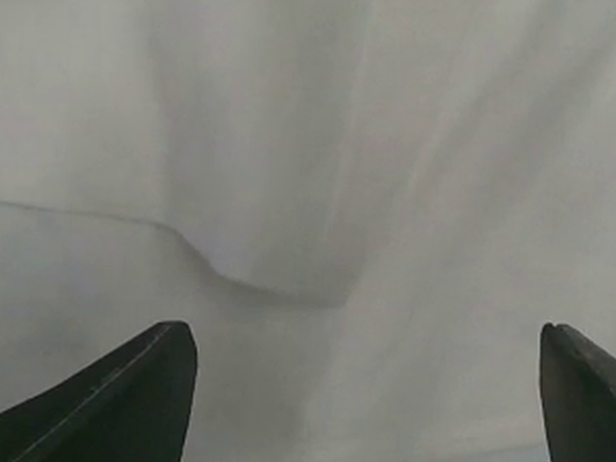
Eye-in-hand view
What's the z-distance of the spot at <257, 105> from the camera? Tell me briefly. 7.9 inches, roughly.
distance from camera to the spot at <471, 454>? Tell me briefly. Close to 9.2 inches.
the spot at <339, 432> further than 3.9 inches from cam
(Y/N) Y
